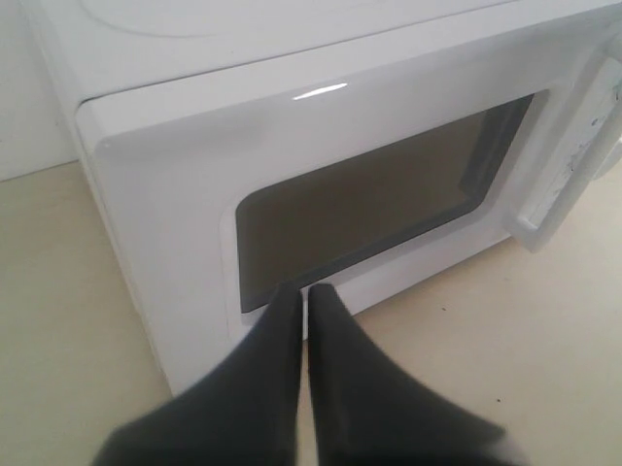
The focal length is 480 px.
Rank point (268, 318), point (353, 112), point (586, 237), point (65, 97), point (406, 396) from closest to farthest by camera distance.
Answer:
point (406, 396), point (268, 318), point (65, 97), point (353, 112), point (586, 237)

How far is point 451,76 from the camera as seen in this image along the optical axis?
0.262m

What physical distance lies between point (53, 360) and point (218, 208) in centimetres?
26.4

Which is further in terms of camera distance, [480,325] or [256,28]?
[480,325]

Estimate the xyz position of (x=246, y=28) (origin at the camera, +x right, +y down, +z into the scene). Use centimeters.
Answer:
(-3.2, -9.4, 24.6)

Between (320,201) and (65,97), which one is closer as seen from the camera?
(65,97)

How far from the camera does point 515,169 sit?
395 mm

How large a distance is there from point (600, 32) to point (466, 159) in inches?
4.42

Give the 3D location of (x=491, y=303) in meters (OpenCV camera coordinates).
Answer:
(0.167, 0.084, 0.441)

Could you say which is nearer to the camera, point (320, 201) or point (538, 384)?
point (320, 201)

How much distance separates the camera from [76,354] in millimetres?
394

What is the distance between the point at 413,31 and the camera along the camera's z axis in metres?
0.258

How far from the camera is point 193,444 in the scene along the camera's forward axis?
5.1 centimetres

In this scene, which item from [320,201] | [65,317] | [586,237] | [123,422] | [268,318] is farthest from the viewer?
[586,237]

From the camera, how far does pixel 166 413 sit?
0.197ft

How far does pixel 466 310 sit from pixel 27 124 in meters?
0.450

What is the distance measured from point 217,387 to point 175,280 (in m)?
0.181

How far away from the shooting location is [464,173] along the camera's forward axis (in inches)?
14.49

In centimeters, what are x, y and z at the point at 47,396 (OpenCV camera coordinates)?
(-20.0, 14.2, 36.9)

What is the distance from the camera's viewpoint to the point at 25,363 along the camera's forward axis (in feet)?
1.268

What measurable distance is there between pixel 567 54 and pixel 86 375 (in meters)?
0.415

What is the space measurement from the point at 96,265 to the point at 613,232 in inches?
20.70

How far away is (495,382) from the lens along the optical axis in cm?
38.8
